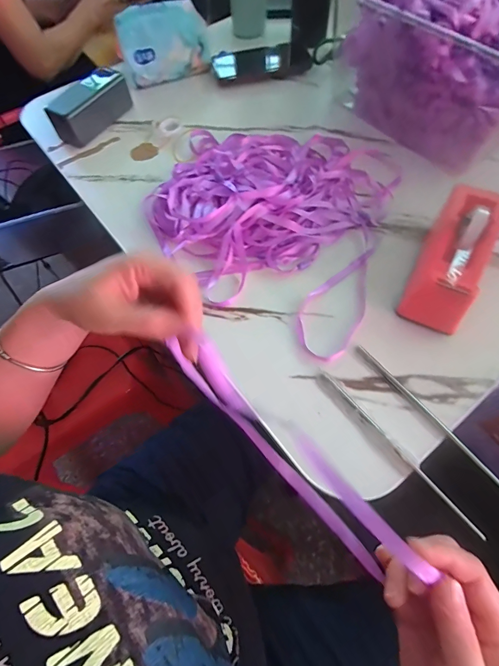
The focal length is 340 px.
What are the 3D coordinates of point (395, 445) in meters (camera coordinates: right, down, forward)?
(0.133, 0.103, 0.310)

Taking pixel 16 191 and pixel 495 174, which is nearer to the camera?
pixel 495 174

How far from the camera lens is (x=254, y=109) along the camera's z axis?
23.39 inches

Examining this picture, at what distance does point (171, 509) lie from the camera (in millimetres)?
440

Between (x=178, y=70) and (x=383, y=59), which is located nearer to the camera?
(x=383, y=59)

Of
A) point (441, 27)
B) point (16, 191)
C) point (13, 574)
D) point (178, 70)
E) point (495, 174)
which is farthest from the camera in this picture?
point (16, 191)

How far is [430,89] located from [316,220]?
8.38 inches

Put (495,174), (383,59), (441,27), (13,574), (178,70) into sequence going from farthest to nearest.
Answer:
(178,70) > (495,174) > (383,59) > (441,27) > (13,574)

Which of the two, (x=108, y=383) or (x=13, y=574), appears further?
(x=108, y=383)

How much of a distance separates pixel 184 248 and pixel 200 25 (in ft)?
1.412

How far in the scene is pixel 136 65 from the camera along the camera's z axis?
561 millimetres

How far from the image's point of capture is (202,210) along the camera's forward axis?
0.429 m

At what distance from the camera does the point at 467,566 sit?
193mm

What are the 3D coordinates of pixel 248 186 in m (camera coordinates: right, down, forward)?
(-0.001, -0.182, 0.422)

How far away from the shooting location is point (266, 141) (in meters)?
0.486

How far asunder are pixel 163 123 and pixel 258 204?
0.258 m

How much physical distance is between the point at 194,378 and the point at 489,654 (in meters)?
0.240

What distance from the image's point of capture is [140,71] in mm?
572

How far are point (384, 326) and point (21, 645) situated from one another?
36.8cm

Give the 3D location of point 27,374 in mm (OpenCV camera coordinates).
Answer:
(-188, 36, 288)

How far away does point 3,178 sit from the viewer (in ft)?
2.801

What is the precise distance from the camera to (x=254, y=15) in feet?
2.188

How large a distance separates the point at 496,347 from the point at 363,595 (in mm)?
374
